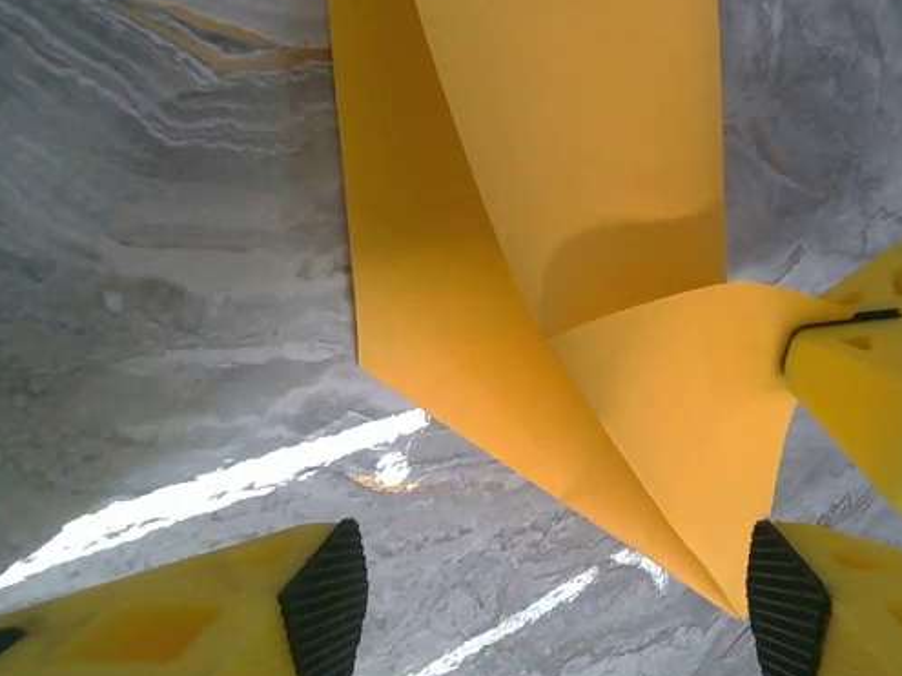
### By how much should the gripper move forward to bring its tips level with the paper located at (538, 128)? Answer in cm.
Still 7.2 centimeters.

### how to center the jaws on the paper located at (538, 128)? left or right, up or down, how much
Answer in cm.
Jog 0.4 centimeters to the left and 4.0 centimeters up.

